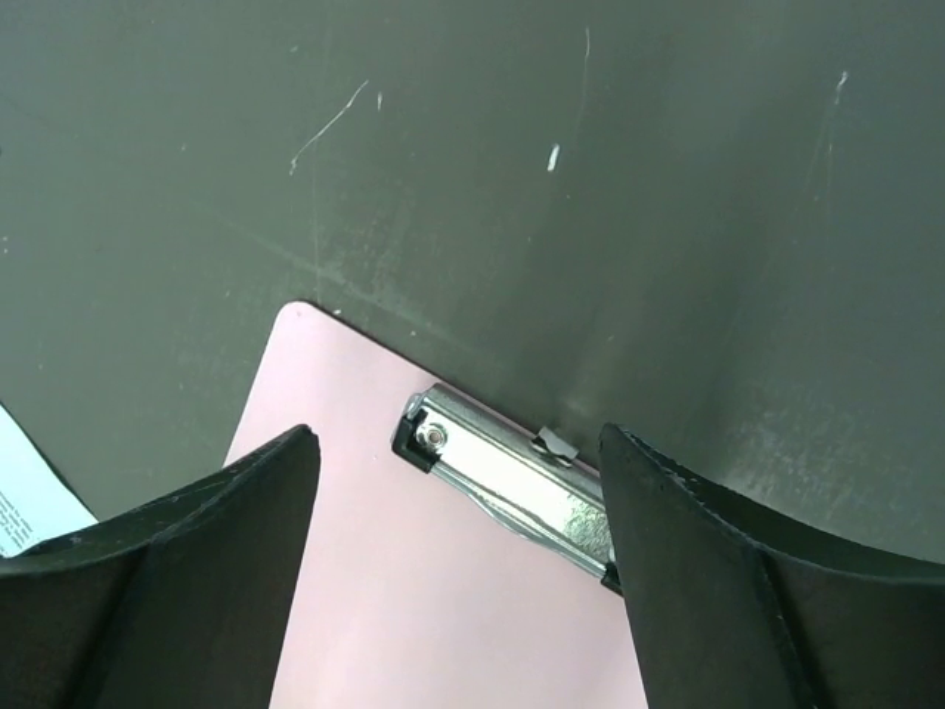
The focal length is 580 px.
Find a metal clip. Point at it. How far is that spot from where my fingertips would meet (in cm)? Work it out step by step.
Where the fingertips would meet: pixel (457, 438), depth ≈ 14.9 cm
Metal clip: pixel (529, 480), depth ≈ 19.0 cm
Ahead = object depth − fingertip depth = 19.0 − 14.9 = 4.1 cm
Right of the fingertips ≈ 2.2 cm
Down from the fingertips ≈ 2.0 cm
Total distance = √(ahead² + right² + down²) = √(4.1² + 2.2² + 2.0²) = 5.1 cm
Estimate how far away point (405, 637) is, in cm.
21.7
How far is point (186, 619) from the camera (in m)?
0.078
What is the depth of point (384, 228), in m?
0.197
